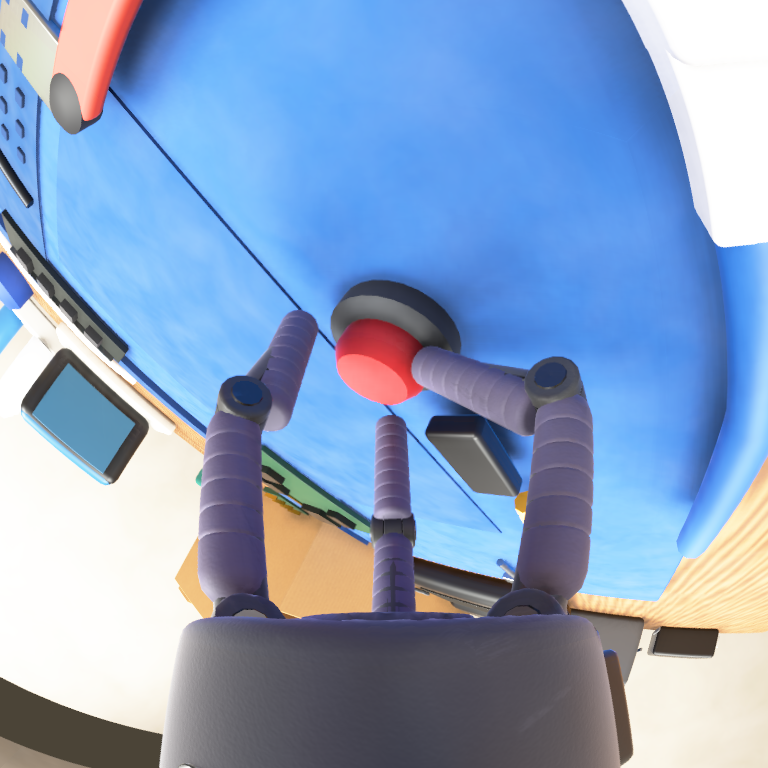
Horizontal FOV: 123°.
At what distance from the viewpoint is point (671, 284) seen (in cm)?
7.3

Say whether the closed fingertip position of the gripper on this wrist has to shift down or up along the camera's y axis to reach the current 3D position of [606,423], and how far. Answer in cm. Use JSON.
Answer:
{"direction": "down", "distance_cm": 1.9}

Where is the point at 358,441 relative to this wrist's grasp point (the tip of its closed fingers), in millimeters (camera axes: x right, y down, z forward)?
(-19, 43, 121)

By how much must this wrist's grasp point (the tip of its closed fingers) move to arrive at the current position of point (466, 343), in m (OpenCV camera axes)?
(0.029, -0.013, 0.000)

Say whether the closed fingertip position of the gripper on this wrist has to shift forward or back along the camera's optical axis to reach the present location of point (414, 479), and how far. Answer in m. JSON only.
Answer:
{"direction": "forward", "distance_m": 0.137}

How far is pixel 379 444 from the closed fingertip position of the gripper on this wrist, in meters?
0.03

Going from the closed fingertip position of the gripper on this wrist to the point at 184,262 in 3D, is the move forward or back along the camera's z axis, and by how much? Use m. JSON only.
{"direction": "forward", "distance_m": 0.031}

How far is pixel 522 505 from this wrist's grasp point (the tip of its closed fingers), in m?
0.12

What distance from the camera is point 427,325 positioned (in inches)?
4.60

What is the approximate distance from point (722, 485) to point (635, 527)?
0.14 metres

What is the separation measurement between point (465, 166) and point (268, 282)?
0.10m

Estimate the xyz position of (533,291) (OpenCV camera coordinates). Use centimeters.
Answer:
(4.5, -2.8, 9.9)

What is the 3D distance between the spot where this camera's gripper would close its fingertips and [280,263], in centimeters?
6.4

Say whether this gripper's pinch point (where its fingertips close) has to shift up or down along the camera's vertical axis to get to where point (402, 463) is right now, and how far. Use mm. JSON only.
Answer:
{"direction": "down", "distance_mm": 33}

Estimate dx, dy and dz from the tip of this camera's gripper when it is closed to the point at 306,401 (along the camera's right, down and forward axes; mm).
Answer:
(-52, 14, 103)

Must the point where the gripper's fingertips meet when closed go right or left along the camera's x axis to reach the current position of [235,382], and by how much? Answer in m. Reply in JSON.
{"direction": "left", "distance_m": 0.038}

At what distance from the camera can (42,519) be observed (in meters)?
1.00

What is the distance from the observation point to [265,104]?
8.0cm

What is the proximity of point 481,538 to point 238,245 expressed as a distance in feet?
1.13

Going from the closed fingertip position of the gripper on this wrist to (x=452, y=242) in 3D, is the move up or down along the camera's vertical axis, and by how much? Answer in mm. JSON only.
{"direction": "up", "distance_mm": 39}
